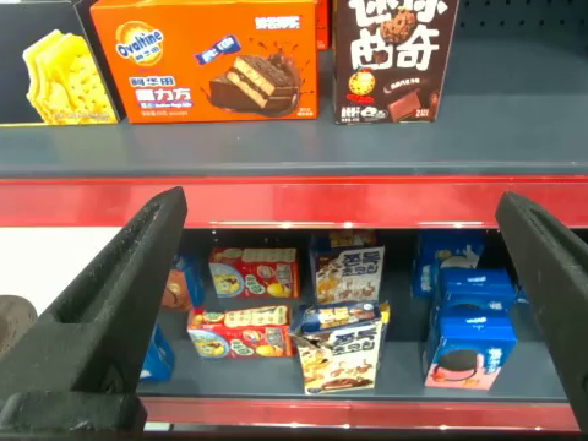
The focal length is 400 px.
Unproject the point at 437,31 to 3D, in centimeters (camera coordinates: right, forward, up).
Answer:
(11.0, 30.6, 14.5)

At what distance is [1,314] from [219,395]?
388 millimetres

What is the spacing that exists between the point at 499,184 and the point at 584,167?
2.80 inches

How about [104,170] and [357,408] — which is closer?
[104,170]

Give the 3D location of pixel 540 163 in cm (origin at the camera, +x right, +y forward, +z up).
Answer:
(19.2, 30.7, 4.4)

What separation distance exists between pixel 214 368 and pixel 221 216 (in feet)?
1.25

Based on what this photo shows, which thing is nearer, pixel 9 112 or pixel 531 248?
pixel 531 248

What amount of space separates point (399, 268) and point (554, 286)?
0.64 metres

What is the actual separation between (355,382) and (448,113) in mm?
393

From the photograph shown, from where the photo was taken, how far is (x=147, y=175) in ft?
1.05

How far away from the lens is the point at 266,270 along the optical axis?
645 millimetres

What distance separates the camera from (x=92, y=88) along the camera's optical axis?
0.35m

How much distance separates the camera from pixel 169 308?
2.244 feet

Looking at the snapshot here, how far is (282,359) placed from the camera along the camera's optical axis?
2.037 feet

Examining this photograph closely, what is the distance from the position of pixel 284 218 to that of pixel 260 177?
3.8cm

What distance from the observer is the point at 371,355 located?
53.4 cm

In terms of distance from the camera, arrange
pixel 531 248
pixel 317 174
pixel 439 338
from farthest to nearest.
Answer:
pixel 439 338
pixel 317 174
pixel 531 248

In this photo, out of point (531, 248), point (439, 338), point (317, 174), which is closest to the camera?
point (531, 248)

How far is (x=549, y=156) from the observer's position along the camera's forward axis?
1.029 ft

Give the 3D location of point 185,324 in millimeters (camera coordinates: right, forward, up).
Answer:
(-180, 667, -171)

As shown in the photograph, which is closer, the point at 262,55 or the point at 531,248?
the point at 531,248

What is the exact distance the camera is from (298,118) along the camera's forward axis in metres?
0.36

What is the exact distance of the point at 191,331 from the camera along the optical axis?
1.935ft
